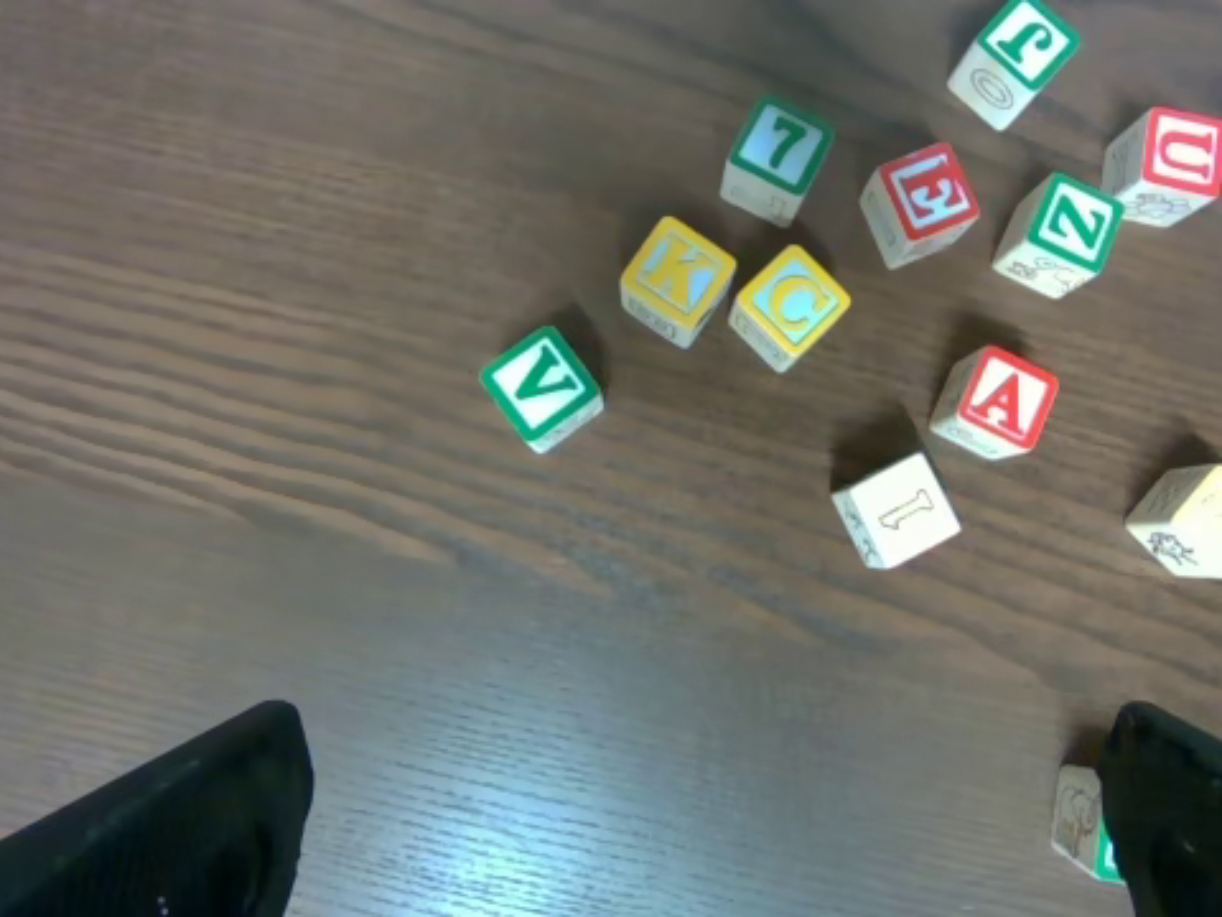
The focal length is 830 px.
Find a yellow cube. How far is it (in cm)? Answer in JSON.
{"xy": [790, 304], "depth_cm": 28.3}
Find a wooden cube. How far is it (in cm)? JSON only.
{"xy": [1205, 523], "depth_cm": 28.5}
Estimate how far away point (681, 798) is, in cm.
29.2
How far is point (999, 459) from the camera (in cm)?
31.3
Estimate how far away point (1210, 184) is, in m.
0.30
